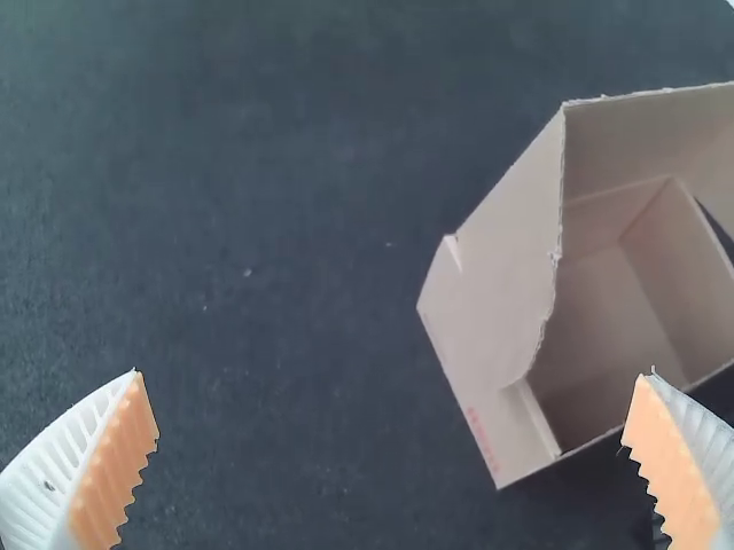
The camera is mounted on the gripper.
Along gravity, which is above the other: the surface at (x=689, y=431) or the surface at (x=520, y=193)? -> The surface at (x=689, y=431)
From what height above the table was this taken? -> Around 14.2 inches
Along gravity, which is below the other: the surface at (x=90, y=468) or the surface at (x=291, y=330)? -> The surface at (x=291, y=330)
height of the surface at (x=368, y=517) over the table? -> Around 0.0 inches
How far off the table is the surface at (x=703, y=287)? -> Around 2.3 inches
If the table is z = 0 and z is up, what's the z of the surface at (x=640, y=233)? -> Around 1.3 inches
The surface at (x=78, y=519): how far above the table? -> Around 10.2 inches
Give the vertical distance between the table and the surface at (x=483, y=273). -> Around 4.4 inches
